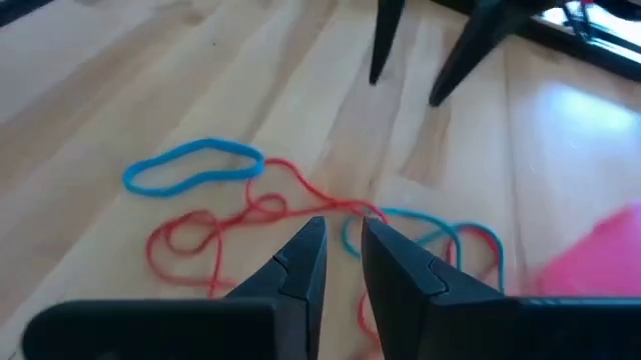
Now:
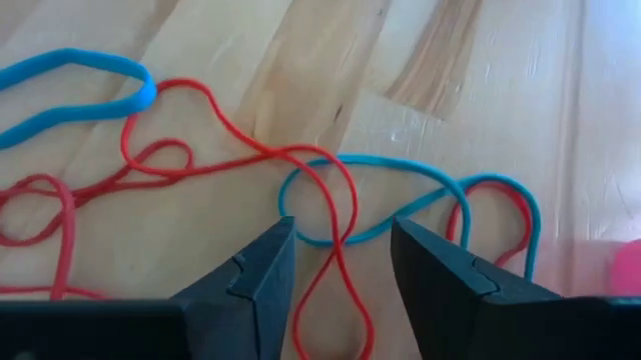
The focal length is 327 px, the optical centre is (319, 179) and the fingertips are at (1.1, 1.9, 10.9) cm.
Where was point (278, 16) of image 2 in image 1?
[328, 126]
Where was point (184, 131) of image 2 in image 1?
[280, 190]
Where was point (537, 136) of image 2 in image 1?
[494, 199]
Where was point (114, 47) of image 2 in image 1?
[234, 138]
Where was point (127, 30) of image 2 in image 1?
[241, 128]
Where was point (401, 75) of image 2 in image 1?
[407, 161]
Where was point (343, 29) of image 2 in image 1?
[368, 134]
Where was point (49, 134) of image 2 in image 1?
[199, 187]
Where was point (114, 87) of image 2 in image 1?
[235, 161]
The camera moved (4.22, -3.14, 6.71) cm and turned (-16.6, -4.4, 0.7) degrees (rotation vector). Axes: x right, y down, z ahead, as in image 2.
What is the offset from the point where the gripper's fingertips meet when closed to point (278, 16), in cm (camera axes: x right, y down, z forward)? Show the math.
Match in image 1: (328, 126)
Lens distortion: small
With the camera's turn undone = (328, 126) rotated by (16.6, 4.4, -0.7) degrees = (354, 20)
Disparity in x = 354 - 278 = 76 px
Pixels from centre = 354 - 319 = 35 px
Depth = (focal length · move right - pixels from centre · move ahead) / disparity = (327 · 4.22 - 35 · 6.71) / 76 = (1379.94 - 234.85) / 76 = 1145.09 / 76 = 15.1 cm
Right of the camera = (x - centre x) · depth / focal length = (278 - 319) · 15.1 / 327 = -1.9 cm
Down from the camera = (y - centre y) · depth / focal length = (16 - 179) · 15.1 / 327 = -7.5 cm
From the fingertips = (right, down, depth) - fingertips = (-1.9, -7.5, 15.1) - (1.1, 1.9, 10.9) = (-3.0, -9.4, 4.2) cm
Would the fingertips close on that exact spot? no
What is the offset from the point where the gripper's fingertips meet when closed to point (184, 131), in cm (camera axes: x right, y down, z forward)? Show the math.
Match in image 1: (280, 190)
Lens distortion: small
With the camera's turn undone = (280, 190) rotated by (16.6, 4.4, -0.7) degrees = (304, 94)
Disparity in x = 304 - 184 = 120 px
Pixels from centre = 304 - 319 = -15 px
Depth = (focal length · move right - pixels from centre · move ahead) / disparity = (327 · 4.22 - (-15) · 6.71) / 120 = (1379.94 - (-100.65)) / 120 = 1480.59 / 120 = 12.3 cm
Right of the camera = (x - centre x) · depth / focal length = (184 - 319) · 12.3 / 327 = -5.1 cm
Down from the camera = (y - centre y) · depth / focal length = (131 - 179) · 12.3 / 327 = -1.8 cm
From the fingertips = (right, down, depth) - fingertips = (-5.1, -1.8, 12.3) - (1.1, 1.9, 10.9) = (-6.2, -3.7, 1.4) cm
Would the fingertips close on that exact spot? no
